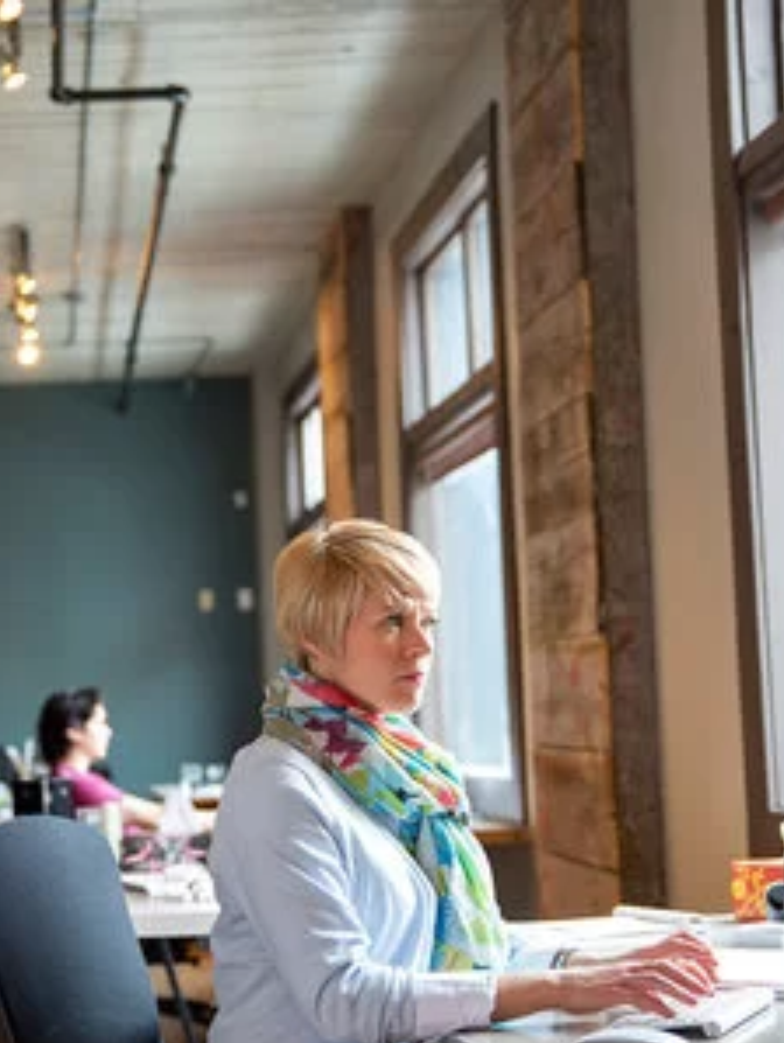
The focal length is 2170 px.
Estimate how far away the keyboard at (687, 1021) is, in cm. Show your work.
Endpoints: (632, 1024), (767, 988)
Actual size ≈ 15.2 cm
Size in pixels = √((767 − 632)² + (1024 − 988)²) = 140 px
Depth = focal length × actual size ÷ size in pixels = 2170 × 15.2 ÷ 140 = 235.6 cm
